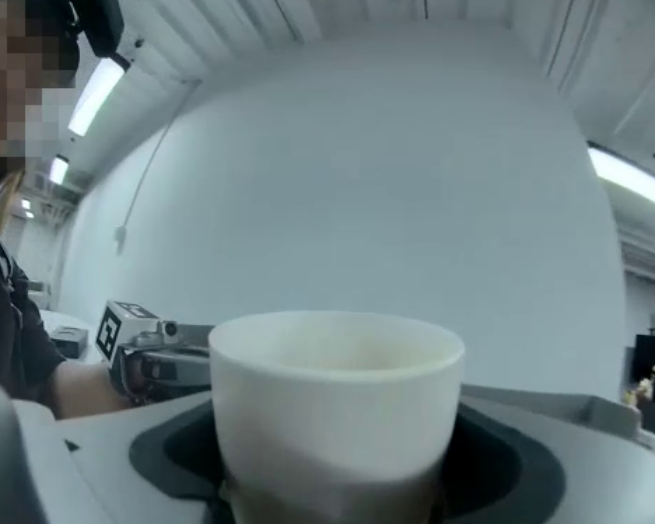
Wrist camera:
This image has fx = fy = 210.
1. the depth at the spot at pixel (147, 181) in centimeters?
~110.6 centimeters
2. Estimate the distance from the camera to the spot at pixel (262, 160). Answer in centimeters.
~79.5 centimeters
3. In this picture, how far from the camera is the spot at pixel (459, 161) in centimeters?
~50.6 centimeters
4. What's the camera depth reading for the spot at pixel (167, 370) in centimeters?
~17.1 centimeters
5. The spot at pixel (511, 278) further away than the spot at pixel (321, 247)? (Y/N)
N
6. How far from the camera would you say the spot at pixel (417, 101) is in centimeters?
~61.9 centimeters
